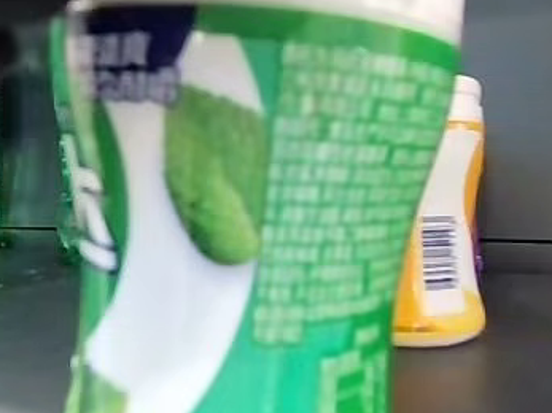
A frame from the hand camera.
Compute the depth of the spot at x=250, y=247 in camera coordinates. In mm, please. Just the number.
56

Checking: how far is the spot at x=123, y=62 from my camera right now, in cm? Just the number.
5.3

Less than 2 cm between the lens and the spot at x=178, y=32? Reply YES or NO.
NO

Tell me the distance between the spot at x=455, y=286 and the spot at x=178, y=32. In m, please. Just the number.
0.178

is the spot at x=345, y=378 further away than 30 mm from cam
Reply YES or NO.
YES

